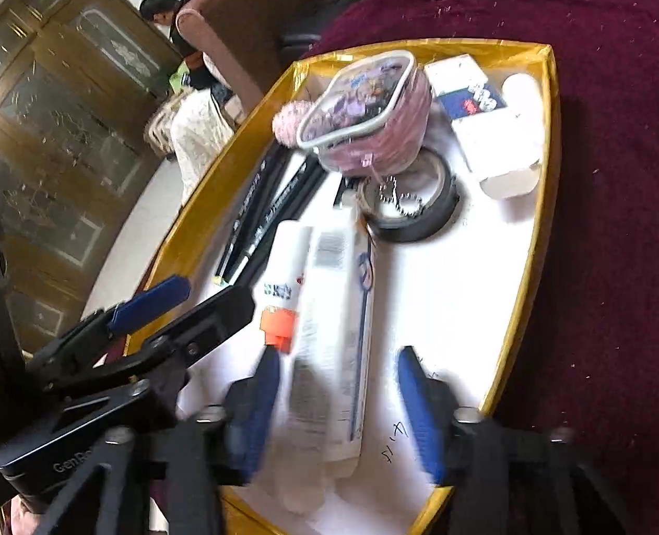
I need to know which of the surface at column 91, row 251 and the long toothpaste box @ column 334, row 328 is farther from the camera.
The surface at column 91, row 251
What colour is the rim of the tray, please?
Gold or yellow
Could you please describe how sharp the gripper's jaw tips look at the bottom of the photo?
The jaw tips look rather blurry.
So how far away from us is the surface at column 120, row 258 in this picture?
~2.248 meters
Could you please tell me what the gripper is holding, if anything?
Nothing, it appears to be open
